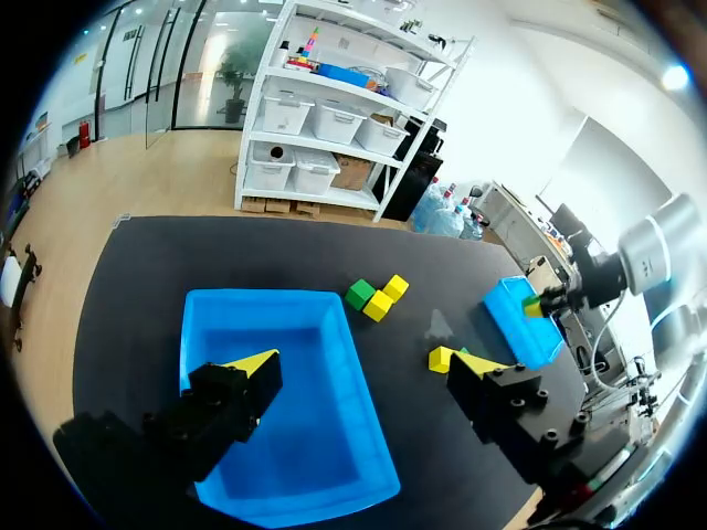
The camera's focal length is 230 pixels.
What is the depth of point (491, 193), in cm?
301.2
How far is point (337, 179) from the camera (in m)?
1.665
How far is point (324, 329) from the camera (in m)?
0.277
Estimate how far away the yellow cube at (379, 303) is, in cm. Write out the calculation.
Real size ≈ 4.1 cm
Endpoints: (370, 317), (386, 295)
Apparent size = √((386 - 370)² + (317 - 295)²) = 27 px
Distance from the camera = focal length × real size / apparent size = 230 × 4.1 / 27 = 34.9 cm
